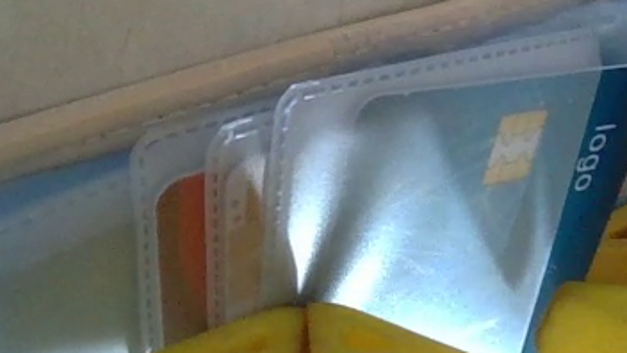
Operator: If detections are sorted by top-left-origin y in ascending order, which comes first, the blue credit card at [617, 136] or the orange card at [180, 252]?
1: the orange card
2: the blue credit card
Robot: 2
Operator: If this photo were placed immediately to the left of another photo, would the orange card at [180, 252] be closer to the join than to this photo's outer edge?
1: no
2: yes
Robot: 1
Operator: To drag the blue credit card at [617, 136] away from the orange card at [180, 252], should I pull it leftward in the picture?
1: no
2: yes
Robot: 1
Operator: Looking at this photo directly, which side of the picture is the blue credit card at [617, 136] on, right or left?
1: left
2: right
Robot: 2
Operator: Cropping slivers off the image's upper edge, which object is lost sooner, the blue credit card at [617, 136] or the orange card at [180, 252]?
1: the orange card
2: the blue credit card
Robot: 2
